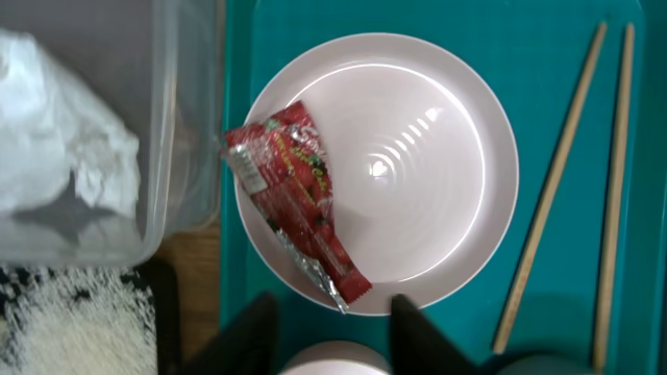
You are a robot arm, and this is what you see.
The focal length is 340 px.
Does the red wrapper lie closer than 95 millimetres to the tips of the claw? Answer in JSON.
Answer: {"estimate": false}
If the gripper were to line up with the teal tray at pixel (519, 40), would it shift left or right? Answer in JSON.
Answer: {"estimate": "right"}
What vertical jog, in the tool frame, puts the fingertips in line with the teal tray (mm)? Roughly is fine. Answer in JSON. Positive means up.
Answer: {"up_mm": 62}
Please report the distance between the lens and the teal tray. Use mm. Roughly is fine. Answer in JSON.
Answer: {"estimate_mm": 236}
